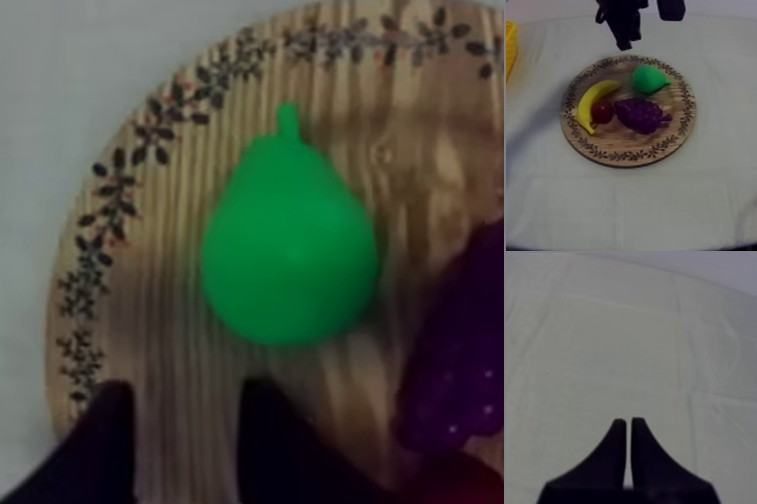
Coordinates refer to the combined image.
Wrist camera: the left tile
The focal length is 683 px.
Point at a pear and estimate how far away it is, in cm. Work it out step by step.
Location: (287, 253)
Edges: (231, 176), (338, 332)
Size in pixels = sqrt((338 - 231)^2 + (332 - 176)^2) = 189 px
Actual size: about 7.3 cm
Distance = focal length * actual size / size in pixels = 683 * 7.3 / 189 = 26.4 cm
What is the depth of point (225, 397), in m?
0.313
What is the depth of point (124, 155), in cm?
31.0
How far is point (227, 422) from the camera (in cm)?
31.4
